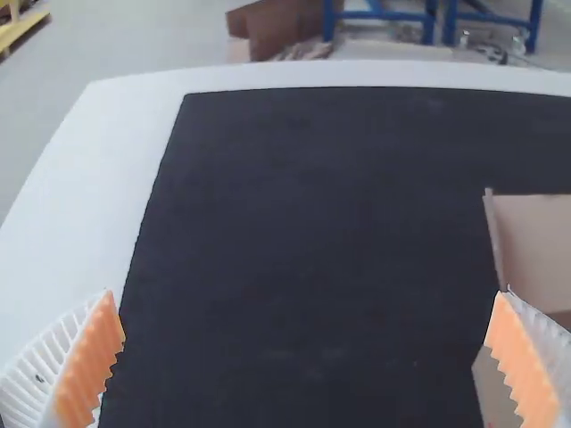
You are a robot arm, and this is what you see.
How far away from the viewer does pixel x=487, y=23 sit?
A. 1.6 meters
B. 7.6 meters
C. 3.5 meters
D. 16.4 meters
C.
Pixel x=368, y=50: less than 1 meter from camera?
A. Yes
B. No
B.
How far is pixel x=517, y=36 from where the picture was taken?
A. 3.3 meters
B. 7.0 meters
A.
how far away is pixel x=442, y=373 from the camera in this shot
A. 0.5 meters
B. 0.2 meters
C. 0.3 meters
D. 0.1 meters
A.
